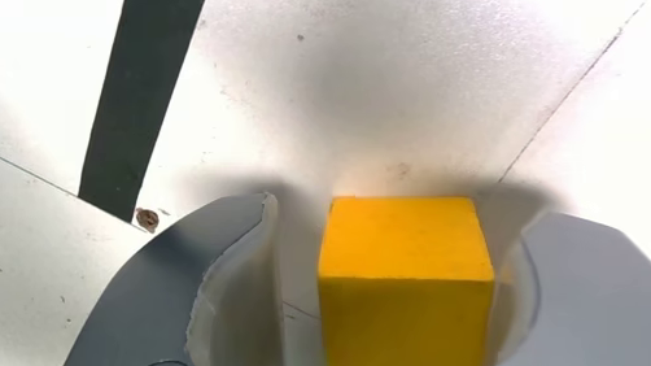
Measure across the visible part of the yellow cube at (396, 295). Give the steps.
Actual size ~ 3.9 cm
Edge pixels: (319, 295), (493, 297)
Size in pixels = sqrt((493 - 319)**2 + (297 - 295)**2) = 174 px
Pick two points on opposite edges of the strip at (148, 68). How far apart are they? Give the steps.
Actual size ~ 2.0 cm
Edge pixels: (111, 56), (176, 77)
Size in pixels = sqrt((176 - 111)**2 + (77 - 56)**2) = 68 px
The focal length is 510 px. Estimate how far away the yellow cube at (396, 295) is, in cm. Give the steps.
Distance = focal length * actual size / size in pixels = 510 * 3.9 / 174 = 11.4 cm
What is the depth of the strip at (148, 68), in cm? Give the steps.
Distance = focal length * actual size / size in pixels = 510 * 2.0 / 68 = 15.0 cm
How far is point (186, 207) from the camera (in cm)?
16.5
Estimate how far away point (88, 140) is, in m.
0.159
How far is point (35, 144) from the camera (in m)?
0.164
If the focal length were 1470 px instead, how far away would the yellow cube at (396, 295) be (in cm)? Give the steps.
Distance = focal length * actual size / size in pixels = 1470 * 3.9 / 174 = 32.9 cm
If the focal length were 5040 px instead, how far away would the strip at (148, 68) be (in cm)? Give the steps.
Distance = focal length * actual size / size in pixels = 5040 * 2.0 / 68 = 148.2 cm
